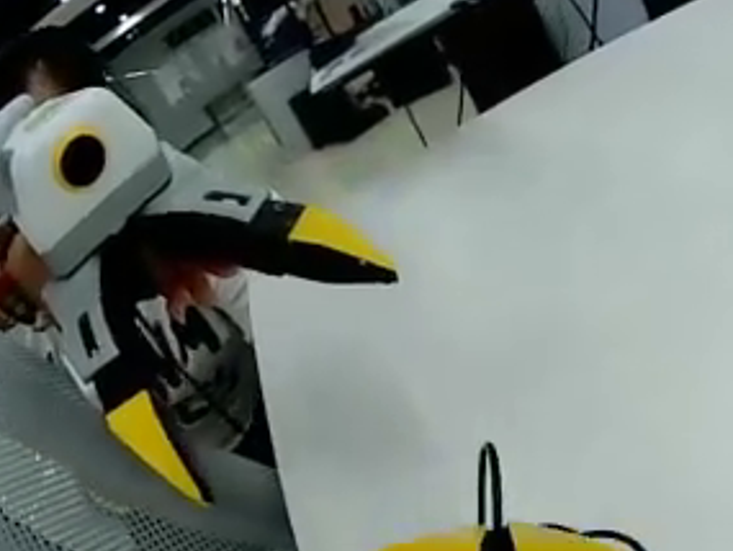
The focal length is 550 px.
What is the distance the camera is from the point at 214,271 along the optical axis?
0.280m

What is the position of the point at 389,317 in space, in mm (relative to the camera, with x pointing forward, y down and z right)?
(336, 26, 14)

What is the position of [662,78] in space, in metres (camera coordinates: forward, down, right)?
(0.404, -0.176, 0.253)

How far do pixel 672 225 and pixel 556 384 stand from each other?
11.6 cm

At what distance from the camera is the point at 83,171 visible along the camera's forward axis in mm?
216

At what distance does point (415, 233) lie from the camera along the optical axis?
0.407 m

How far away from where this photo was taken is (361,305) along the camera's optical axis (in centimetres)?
36.6

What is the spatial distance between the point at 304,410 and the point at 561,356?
151 mm

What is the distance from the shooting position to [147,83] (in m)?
5.198

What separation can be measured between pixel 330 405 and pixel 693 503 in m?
0.200

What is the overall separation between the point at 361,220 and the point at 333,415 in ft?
0.748

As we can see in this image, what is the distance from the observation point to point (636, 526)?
15.3 centimetres

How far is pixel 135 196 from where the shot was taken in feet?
0.788

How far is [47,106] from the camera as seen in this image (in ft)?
0.686

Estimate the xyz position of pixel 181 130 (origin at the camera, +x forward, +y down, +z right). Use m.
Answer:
(5.353, -1.481, -1.988)

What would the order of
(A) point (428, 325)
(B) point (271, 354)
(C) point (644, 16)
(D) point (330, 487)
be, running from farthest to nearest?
(C) point (644, 16) > (B) point (271, 354) > (A) point (428, 325) > (D) point (330, 487)

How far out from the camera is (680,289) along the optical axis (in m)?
0.221

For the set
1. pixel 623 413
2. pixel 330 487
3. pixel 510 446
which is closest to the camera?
pixel 623 413

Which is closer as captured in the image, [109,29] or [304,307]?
[304,307]

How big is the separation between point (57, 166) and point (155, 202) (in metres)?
0.057

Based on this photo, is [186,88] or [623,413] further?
[186,88]

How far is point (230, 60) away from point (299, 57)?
2074mm
